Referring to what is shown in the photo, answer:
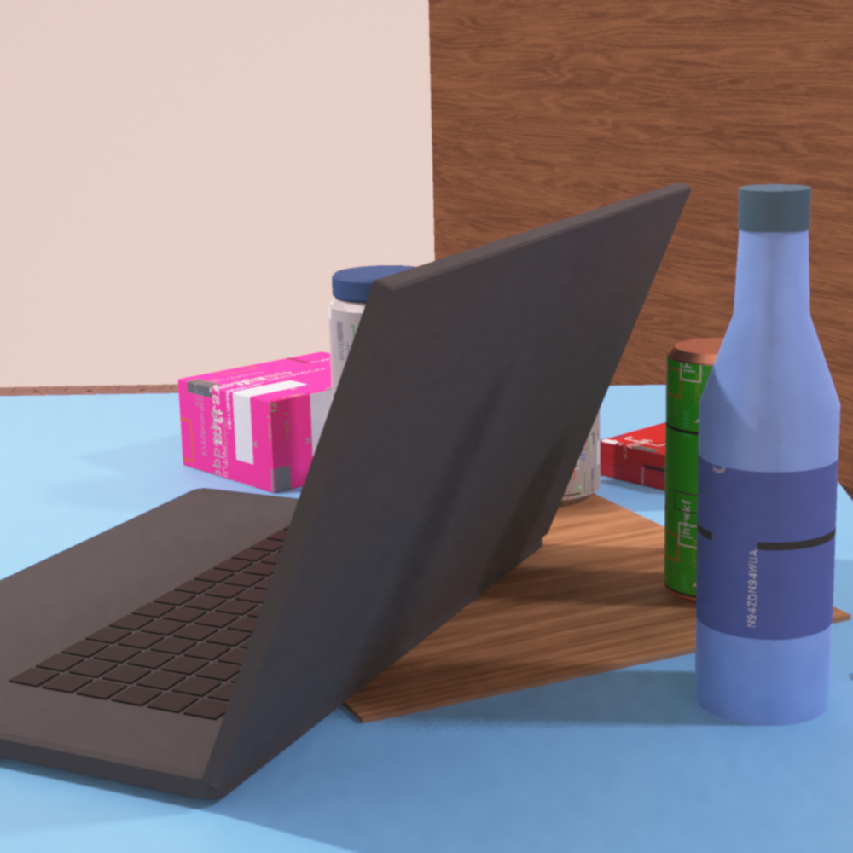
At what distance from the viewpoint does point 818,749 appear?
27.08 inches

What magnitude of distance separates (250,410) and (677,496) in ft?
1.157

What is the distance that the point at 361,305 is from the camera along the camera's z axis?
3.229 feet

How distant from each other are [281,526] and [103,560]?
0.363ft

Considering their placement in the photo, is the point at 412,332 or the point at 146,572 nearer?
the point at 412,332

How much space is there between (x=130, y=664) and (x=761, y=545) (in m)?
0.294

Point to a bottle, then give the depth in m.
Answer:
(768, 483), 0.686 m

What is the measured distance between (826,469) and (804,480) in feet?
0.043

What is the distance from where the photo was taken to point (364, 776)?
0.673m

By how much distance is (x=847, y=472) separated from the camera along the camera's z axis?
4.129 m

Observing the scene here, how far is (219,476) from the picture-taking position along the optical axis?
44.63 inches

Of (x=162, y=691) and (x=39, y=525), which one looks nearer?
(x=162, y=691)

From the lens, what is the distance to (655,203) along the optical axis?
2.685 feet

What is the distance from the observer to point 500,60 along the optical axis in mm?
5375

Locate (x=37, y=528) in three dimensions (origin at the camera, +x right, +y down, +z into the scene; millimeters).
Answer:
(-245, 64, 1025)

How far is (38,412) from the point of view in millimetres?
1341

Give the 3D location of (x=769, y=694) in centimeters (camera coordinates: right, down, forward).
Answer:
(14.9, 11.7, 70.8)

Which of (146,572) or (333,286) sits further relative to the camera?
(333,286)
